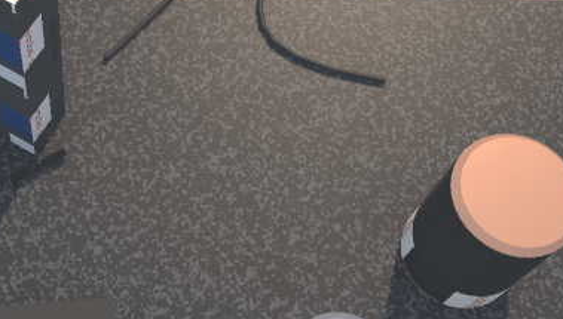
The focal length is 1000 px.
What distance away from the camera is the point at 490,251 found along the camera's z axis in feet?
1.850

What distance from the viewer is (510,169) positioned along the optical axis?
22.71 inches

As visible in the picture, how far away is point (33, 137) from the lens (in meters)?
0.625

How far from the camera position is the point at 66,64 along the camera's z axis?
68.1 centimetres

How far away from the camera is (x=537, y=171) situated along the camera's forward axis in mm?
579

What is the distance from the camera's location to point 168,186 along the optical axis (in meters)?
0.657

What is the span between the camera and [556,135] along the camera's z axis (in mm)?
721

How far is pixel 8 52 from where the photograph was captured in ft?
1.757

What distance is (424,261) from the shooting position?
2.059ft
